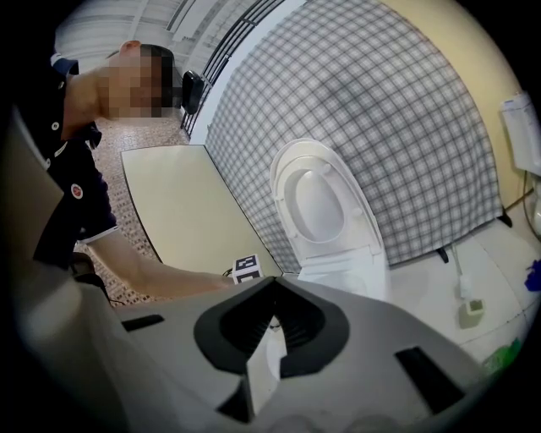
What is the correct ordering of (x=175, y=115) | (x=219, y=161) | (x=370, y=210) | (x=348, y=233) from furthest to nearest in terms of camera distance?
(x=175, y=115) → (x=219, y=161) → (x=348, y=233) → (x=370, y=210)

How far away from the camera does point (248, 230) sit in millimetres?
1282

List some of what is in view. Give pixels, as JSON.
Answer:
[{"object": "grey checked cloth", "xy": [396, 128]}]

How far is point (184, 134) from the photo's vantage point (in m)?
2.658

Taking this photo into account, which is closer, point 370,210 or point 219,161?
point 370,210

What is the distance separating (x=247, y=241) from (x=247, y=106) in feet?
3.689

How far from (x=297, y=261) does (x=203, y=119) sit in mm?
2937

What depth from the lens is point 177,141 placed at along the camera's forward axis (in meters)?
2.469

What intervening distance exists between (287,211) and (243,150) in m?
0.676

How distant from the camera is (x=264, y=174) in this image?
90.3cm

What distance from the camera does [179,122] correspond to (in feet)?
8.653

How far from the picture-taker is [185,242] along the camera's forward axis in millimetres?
844

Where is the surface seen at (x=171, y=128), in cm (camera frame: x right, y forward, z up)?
(-258.1, 244.6, 224.2)

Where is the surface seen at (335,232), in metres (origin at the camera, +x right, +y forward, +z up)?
(0.268, 0.493, -0.074)

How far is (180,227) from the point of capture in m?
0.853

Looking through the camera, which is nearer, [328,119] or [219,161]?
[328,119]

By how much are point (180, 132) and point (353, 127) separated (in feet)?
12.710

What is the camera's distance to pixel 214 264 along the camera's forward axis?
0.932 metres
